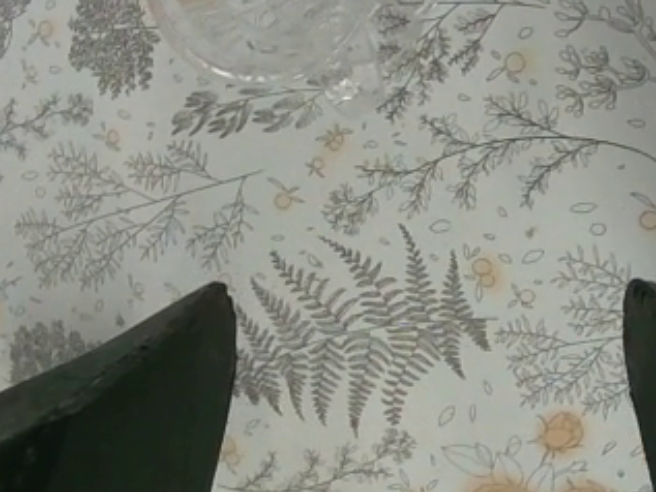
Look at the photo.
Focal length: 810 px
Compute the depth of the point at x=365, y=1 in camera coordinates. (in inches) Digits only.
14.6
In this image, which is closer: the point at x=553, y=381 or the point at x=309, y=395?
point at x=553, y=381
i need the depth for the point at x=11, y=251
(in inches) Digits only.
19.6
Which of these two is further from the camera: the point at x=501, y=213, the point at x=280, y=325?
point at x=280, y=325
